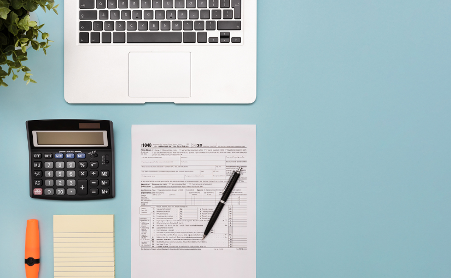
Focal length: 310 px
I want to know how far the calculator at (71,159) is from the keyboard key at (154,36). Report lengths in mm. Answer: 249 mm
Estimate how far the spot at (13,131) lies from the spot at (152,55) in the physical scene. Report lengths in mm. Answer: 276 mm
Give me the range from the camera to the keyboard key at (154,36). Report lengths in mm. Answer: 513 mm
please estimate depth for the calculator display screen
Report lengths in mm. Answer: 519 mm
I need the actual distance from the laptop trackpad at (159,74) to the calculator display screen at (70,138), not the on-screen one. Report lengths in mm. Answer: 186 mm
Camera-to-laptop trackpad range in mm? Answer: 515 mm
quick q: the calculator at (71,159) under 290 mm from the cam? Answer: No
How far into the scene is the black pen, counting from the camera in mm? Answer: 531 mm
